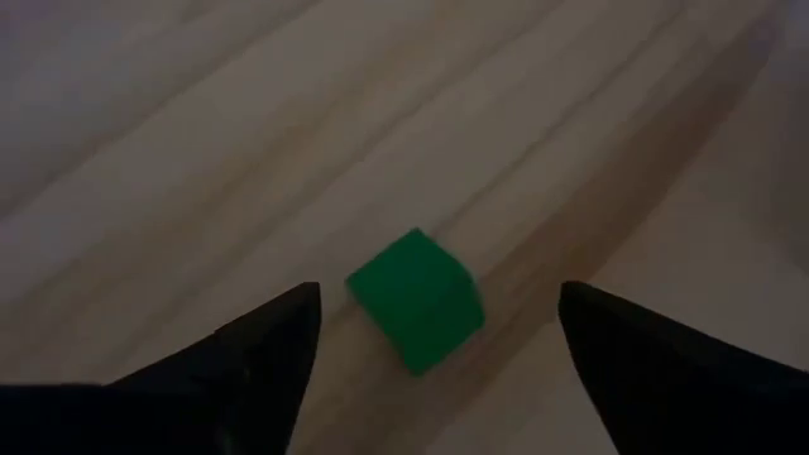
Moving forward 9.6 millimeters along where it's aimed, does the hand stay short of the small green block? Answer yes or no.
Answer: Yes.
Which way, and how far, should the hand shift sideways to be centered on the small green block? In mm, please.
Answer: Left by 9 millimeters.
